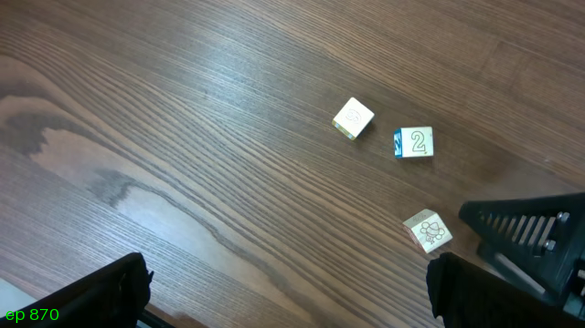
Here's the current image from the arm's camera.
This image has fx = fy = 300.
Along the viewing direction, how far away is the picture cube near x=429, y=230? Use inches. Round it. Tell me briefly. 11 inches from the camera.
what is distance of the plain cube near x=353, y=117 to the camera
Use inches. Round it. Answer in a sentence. Its depth is about 12 inches.
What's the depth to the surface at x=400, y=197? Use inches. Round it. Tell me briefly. Roughly 13 inches from the viewpoint.
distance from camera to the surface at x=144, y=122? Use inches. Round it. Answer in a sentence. It's roughly 14 inches from the lens.
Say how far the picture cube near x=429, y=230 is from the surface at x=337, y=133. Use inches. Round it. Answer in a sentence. It comes to 5 inches.
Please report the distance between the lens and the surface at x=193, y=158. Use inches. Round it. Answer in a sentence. It's 13 inches away.
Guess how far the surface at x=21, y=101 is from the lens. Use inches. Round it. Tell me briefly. Around 14 inches.
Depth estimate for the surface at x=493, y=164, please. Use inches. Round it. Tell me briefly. About 12 inches from the camera.
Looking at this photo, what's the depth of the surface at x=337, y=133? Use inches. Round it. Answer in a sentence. The camera is 13 inches from the surface at x=337, y=133.
